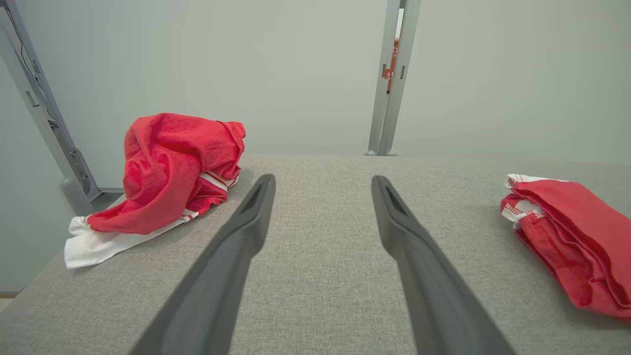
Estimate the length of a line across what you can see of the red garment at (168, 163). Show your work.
Real size ≈ 13.2 cm
Opposite edges: (160, 227), (175, 113)
Size in pixels = √((175 - 160)² + (227 - 113)²) = 115 px
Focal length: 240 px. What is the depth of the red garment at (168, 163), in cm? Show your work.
Distance from the camera = focal length × real size / size in pixels = 240 × 13.2 / 115 = 27.5 cm
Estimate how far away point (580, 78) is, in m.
0.66
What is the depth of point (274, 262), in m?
0.24
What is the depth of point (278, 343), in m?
0.18
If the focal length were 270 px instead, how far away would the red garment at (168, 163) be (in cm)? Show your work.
Distance from the camera = focal length × real size / size in pixels = 270 × 13.2 / 115 = 31.0 cm
